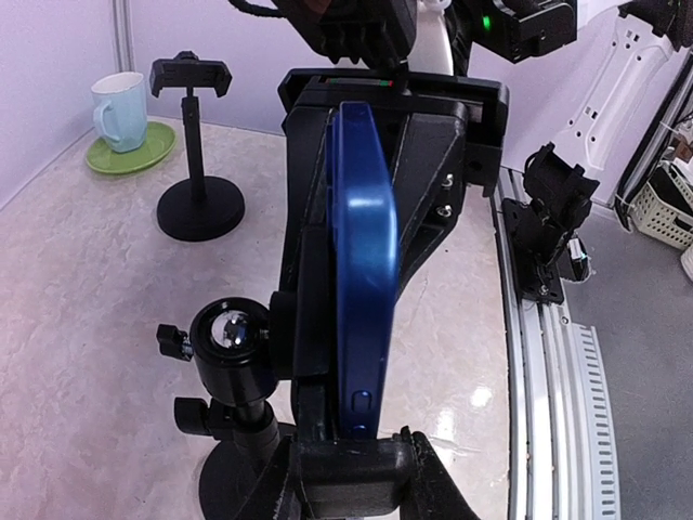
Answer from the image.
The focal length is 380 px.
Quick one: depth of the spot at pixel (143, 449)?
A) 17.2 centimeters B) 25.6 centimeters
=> B
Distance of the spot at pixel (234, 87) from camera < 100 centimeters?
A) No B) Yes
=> B
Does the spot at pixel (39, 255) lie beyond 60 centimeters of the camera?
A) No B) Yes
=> A
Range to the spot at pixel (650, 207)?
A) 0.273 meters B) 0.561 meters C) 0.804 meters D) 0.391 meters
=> B
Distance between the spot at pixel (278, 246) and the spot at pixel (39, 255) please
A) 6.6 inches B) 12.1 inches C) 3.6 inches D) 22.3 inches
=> B
